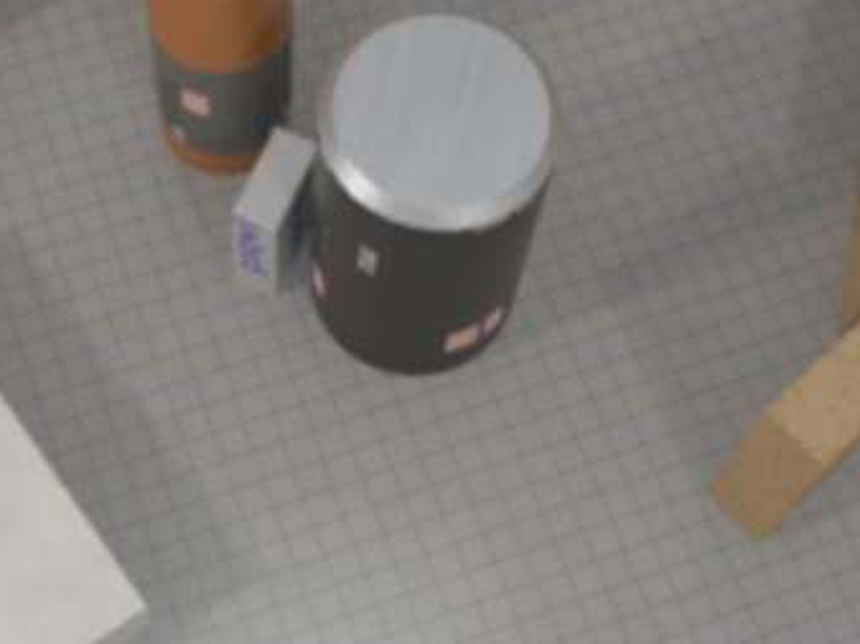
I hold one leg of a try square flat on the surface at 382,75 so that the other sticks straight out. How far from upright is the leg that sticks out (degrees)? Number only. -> 0
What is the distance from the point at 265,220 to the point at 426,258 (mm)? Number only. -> 70
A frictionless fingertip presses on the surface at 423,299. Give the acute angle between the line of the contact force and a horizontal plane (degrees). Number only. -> 0
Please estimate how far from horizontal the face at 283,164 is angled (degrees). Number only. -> 0
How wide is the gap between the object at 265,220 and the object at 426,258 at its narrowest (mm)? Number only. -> 4
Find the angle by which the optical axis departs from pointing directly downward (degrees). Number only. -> 22
